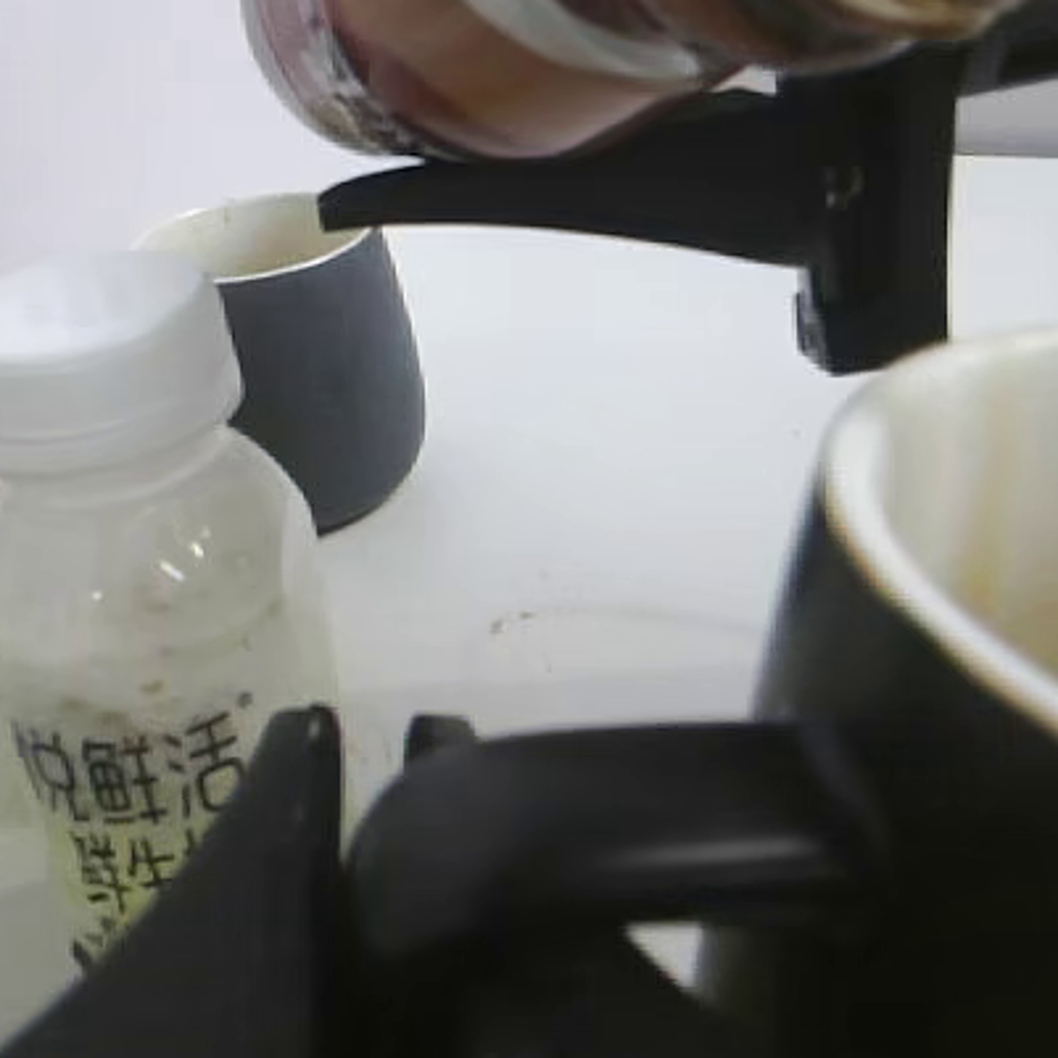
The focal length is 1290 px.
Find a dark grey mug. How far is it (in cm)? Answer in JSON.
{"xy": [317, 357], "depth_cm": 37.8}
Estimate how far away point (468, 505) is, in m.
0.402
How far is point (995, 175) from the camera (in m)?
0.616
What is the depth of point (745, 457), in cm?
40.4
